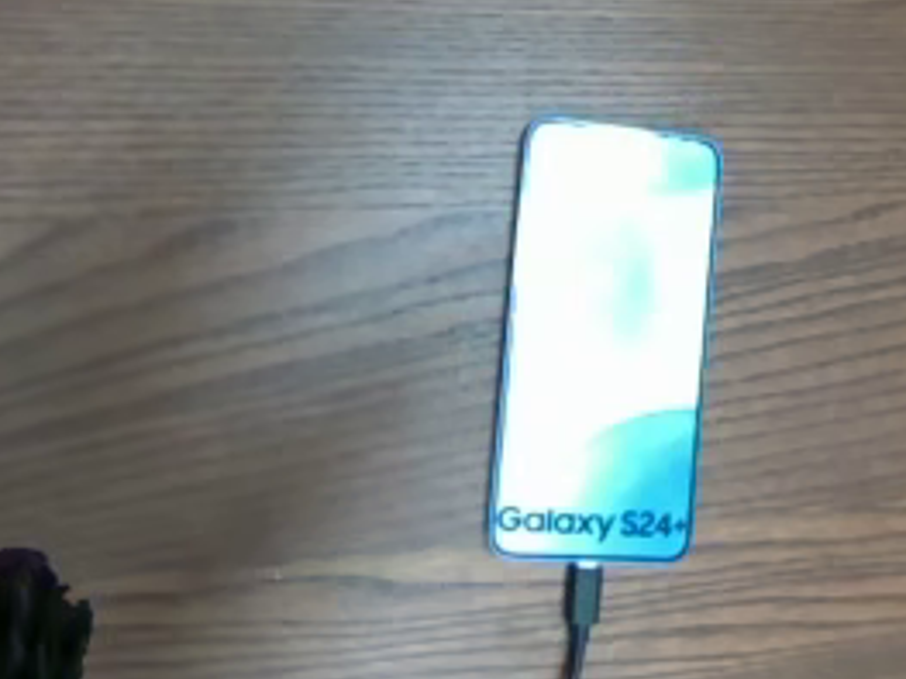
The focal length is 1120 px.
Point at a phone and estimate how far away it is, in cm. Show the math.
Pixel: (618, 215)
Opposite edges: (587, 560), (623, 130)
Size in the image = sqrt((623 - 587)^2 + (560 - 130)^2) = 432 px
Real size ≈ 15.7 cm
Depth = focal length * real size / size in the image = 1120 * 15.7 / 432 = 40.7 cm
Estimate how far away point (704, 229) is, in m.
0.424
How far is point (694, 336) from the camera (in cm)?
42.0
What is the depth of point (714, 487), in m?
0.428
